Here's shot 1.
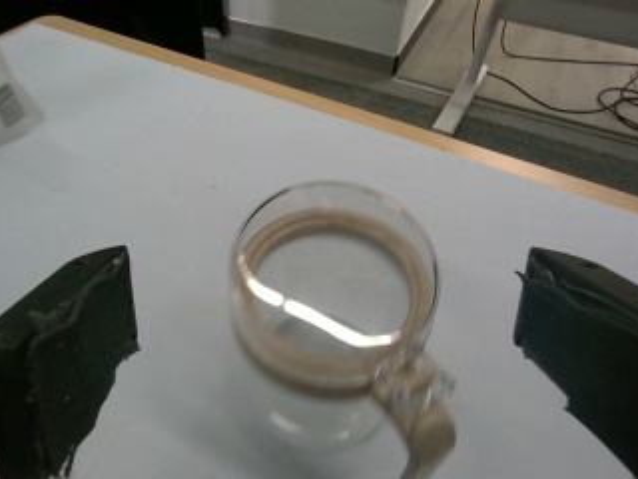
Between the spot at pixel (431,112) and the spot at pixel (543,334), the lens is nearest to the spot at pixel (543,334).
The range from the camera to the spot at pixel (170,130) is 37.4 cm.
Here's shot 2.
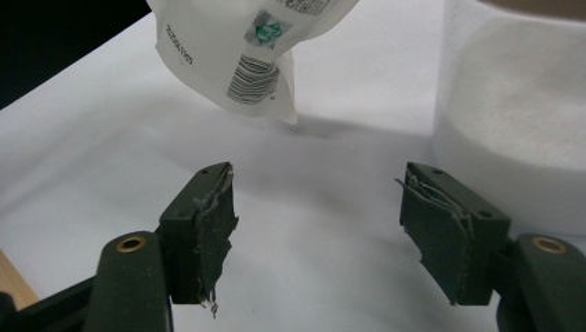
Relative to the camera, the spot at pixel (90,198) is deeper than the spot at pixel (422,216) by 10.3 cm.
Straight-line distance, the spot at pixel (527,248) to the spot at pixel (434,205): 2.2 cm.
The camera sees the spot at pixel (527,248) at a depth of 6.1 cm.
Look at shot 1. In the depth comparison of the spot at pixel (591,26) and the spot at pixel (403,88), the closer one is the spot at pixel (591,26).
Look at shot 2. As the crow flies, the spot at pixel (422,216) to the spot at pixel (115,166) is 19.6 cm.
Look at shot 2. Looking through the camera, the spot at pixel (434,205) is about 7.8 cm away.
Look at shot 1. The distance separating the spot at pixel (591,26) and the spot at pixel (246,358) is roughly 163.5 cm.
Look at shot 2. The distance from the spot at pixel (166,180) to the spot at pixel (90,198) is 5.4 cm.
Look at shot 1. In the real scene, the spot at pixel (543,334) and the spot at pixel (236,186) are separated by 27.7 cm, point to point.
